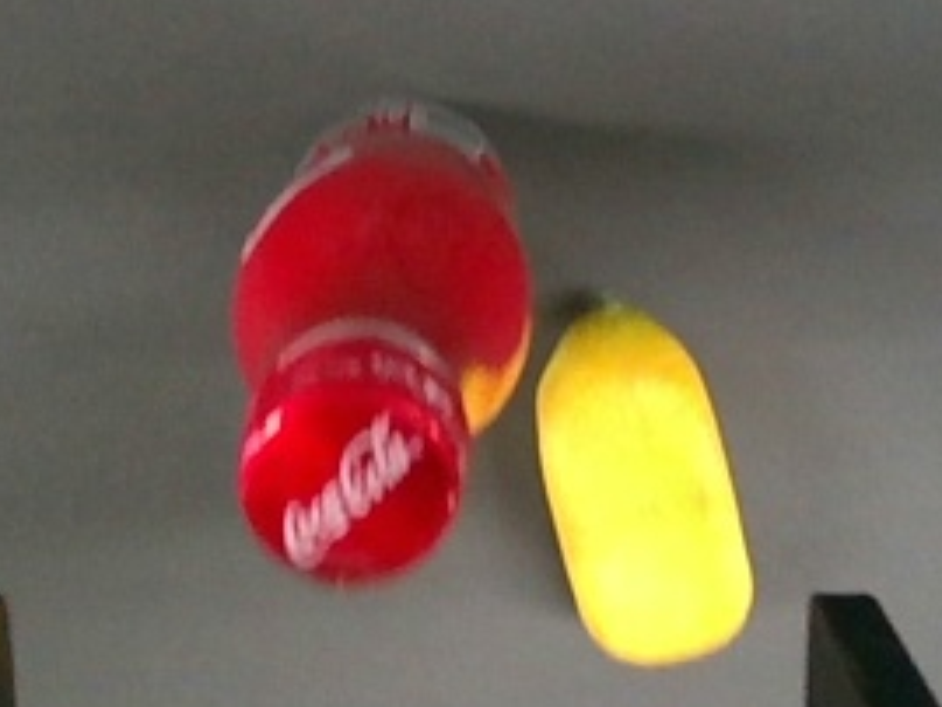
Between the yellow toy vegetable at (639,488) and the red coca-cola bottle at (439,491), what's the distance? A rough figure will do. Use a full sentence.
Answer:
The real-world distance between the yellow toy vegetable at (639,488) and the red coca-cola bottle at (439,491) is approximately 123 millimetres.
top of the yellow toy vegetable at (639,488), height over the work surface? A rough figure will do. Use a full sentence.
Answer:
The top of the yellow toy vegetable at (639,488) is 47 millimetres above the work surface.
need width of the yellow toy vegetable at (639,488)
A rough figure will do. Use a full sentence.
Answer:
A grasp on the yellow toy vegetable at (639,488) requires a jaw opening of about 41 millimetres.
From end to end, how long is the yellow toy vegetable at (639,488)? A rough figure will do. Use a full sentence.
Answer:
The longest visible dimension of the yellow toy vegetable at (639,488) is 84 millimetres.
